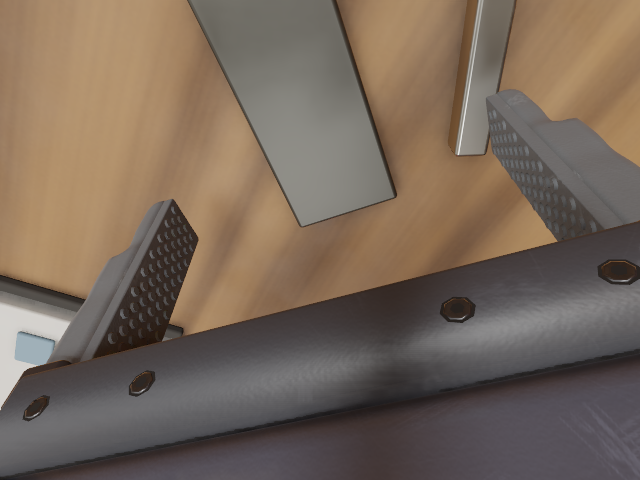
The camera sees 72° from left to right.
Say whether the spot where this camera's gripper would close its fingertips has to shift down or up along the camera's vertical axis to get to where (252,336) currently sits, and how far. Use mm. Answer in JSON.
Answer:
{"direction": "down", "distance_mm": 38}

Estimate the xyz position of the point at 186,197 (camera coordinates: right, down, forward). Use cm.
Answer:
(-6.4, -2.0, 21.1)

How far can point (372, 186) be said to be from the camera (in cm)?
20.1

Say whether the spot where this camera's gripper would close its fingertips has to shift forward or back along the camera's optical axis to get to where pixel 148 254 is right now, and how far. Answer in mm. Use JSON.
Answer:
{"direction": "back", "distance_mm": 19}

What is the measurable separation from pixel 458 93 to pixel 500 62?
0.062 ft

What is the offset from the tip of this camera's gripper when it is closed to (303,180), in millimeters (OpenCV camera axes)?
(-10, -4, 45)

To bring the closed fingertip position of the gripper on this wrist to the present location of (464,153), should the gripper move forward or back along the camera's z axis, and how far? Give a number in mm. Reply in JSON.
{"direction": "forward", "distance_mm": 29}

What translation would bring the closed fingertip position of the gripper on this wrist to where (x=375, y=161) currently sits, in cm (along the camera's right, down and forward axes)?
(2.2, -1.2, 3.9)

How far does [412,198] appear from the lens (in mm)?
213

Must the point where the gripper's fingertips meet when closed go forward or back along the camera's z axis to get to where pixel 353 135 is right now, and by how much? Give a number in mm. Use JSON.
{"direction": "forward", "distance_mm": 32}

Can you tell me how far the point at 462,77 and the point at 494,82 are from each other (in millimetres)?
12

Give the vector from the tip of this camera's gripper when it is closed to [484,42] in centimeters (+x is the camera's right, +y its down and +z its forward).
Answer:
(5.6, -4.8, 0.3)

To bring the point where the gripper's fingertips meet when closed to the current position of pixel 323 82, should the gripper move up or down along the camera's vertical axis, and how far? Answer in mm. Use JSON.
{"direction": "up", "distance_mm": 39}

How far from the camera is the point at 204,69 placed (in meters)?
0.175

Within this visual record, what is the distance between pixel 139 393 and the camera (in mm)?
69

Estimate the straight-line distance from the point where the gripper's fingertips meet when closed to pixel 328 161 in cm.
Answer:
4.1

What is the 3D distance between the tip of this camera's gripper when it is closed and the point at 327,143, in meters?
0.039

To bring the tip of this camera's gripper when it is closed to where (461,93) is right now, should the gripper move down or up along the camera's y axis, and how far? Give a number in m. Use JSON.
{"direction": "up", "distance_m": 0.034}

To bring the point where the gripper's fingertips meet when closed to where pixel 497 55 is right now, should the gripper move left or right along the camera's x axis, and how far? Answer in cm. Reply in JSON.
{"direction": "right", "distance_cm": 6.2}

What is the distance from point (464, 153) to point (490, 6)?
5.5 centimetres
